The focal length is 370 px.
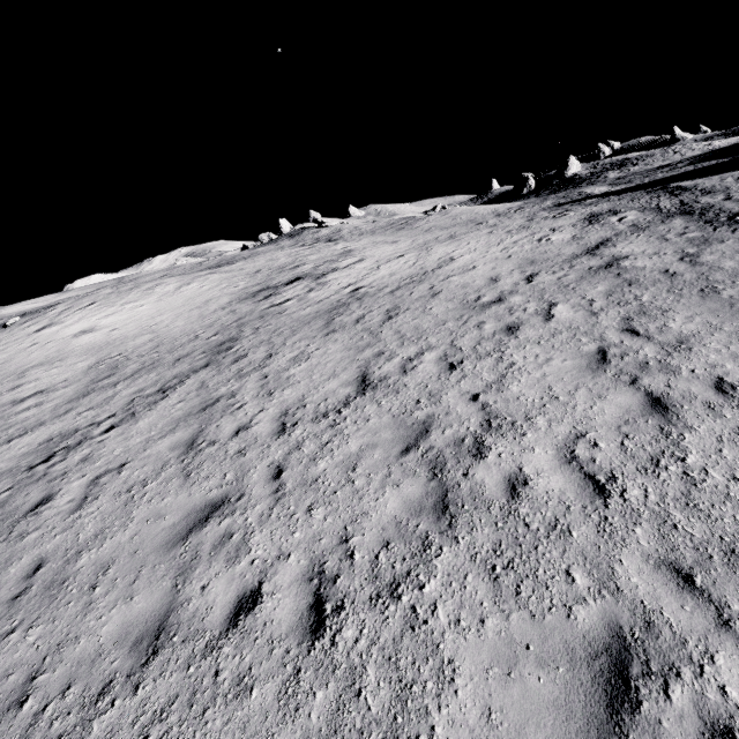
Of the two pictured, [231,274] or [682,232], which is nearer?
[682,232]

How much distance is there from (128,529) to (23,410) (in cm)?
869

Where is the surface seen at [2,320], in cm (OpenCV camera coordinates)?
(-1969, -264, 1984)

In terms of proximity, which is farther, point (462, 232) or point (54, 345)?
point (462, 232)

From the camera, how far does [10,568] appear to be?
6238 mm

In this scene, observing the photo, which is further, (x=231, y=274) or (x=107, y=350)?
(x=231, y=274)

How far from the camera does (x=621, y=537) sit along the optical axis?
14.8ft

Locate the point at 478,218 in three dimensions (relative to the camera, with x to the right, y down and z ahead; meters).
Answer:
(8.72, -12.04, 29.53)

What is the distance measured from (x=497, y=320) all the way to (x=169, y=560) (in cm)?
919

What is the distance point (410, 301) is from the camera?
43.4 feet

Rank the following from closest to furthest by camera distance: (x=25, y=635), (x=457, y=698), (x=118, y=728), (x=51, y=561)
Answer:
(x=457, y=698) < (x=118, y=728) < (x=25, y=635) < (x=51, y=561)

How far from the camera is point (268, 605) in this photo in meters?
4.73

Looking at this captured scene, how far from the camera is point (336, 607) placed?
4.53m

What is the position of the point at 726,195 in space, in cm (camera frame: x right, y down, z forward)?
(1585, -771, 1639)

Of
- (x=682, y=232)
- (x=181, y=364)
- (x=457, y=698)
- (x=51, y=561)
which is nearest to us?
(x=457, y=698)

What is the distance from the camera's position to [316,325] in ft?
43.2

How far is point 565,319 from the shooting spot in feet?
31.3

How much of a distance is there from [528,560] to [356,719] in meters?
2.51

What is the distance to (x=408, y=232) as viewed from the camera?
1226 inches

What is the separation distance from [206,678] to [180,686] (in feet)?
0.95

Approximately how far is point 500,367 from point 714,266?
754 centimetres

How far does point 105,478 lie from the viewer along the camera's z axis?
7.86 meters

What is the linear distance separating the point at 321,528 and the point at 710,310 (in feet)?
31.9
